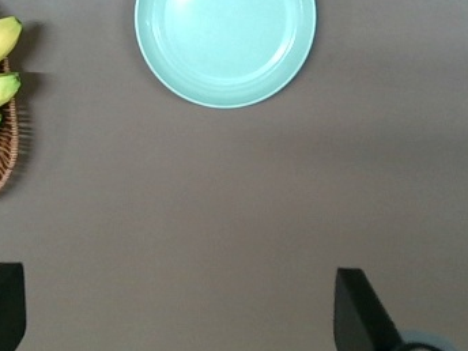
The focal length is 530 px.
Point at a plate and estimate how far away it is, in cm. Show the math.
Location: (226, 0)
Opposite edges: (135, 17), (314, 17)
Size in the image = 314 - 135 = 179 px
True size ≈ 19.8 cm
Depth = focal length · true size / size in the image = 530 · 19.8 / 179 = 58.6 cm
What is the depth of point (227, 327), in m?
0.677
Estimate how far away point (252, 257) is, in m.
0.657
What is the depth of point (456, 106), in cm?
61.4
